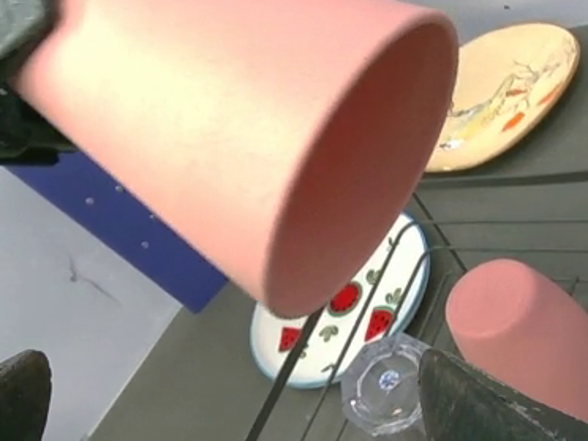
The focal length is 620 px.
If the next step is grabbing the pink cup at [519, 326], which way, left or right in the camera image, should the gripper head?
Answer:
right
If the pink cup at [519, 326] were knocked straight sideways toward the farther of the photo's left and right edges, which edge would it head for, right or left?
Answer:
left
